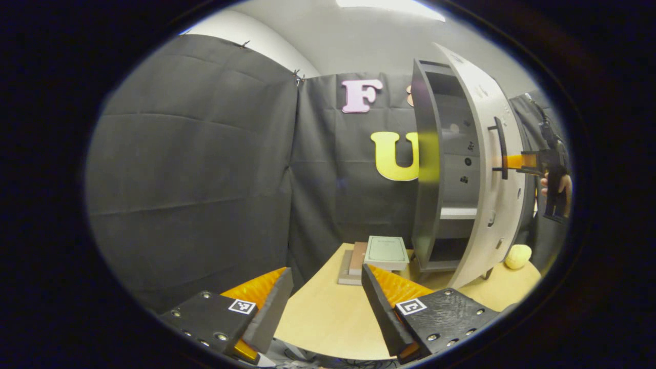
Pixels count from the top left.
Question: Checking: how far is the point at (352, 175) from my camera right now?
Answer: 960 mm

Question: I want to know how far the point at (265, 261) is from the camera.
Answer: 817 mm

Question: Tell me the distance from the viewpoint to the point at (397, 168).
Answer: 869 mm

